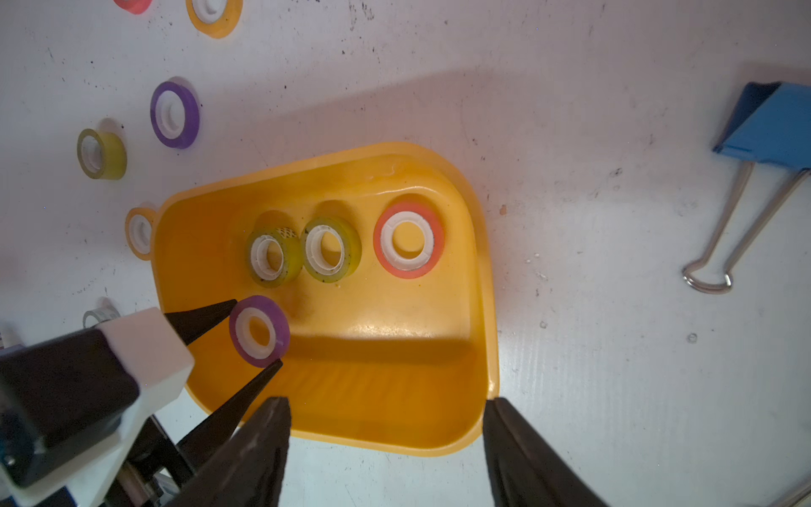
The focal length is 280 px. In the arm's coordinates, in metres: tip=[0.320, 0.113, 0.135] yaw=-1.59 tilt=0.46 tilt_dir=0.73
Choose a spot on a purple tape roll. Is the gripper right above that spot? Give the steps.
Purple tape roll: pixel (259, 335)
Where the gripper would land: (450, 304)
Offset right in the image ≈ -0.157 m
Offset up in the image ≈ -0.035 m
Image right, in the arm's axes = (cos(yaw), sin(yaw)) = (cos(-1.59), sin(-1.59)) = (-0.019, -1.000)
Image up, in the arm's axes = (-sin(yaw), cos(yaw)) = (1.000, -0.019)
Move = offset right * image right + offset up * image up = -0.157 * (-0.019, -1.000) + (-0.035) * (1.000, -0.019) = (-0.032, 0.158) m
Target = tip + move = (0.320, 0.113) + (-0.032, 0.158) = (0.288, 0.271) m
Length of the move = sqrt((-0.032)^2 + 0.158^2) = 0.161 m
Lined up (within 0.02 m)? 0.161 >= 0.02, so no
